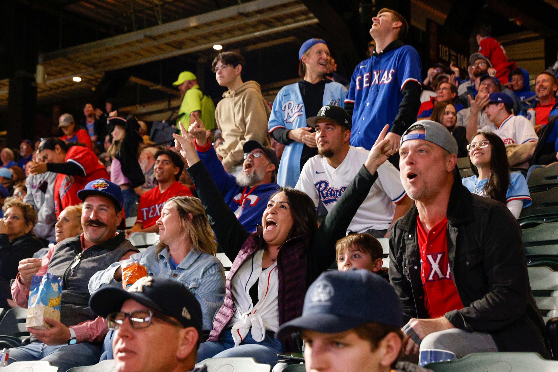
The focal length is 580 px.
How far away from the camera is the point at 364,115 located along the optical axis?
432cm

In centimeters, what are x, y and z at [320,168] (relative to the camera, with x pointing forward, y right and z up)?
(388, 28, 12)

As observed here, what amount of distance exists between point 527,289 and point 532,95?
6.30 meters

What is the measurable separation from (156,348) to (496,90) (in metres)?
5.92

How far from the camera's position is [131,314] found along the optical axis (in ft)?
5.65

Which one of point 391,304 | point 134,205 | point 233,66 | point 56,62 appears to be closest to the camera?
point 391,304

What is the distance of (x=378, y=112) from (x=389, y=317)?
2990 millimetres

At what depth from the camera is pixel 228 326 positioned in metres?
2.88

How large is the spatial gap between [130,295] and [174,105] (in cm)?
1339

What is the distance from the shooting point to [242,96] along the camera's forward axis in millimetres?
5512

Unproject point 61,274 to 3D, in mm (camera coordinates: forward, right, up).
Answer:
(3643, -1368, -558)

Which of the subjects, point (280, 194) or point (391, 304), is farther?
point (280, 194)

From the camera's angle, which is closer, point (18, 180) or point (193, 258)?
point (193, 258)

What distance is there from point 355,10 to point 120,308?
7949 millimetres

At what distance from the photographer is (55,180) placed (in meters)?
6.27

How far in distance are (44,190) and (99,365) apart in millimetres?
4405

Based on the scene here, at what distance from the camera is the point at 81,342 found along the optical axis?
311 cm

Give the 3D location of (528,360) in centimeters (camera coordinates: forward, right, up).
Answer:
(180, 78, -54)

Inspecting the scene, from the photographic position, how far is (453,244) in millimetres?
2354

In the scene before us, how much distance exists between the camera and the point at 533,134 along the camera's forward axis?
5.53 meters

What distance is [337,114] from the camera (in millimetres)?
3770

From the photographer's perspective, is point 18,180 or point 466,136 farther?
point 18,180

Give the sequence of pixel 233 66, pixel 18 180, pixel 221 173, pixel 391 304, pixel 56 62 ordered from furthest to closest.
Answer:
pixel 56 62, pixel 18 180, pixel 233 66, pixel 221 173, pixel 391 304
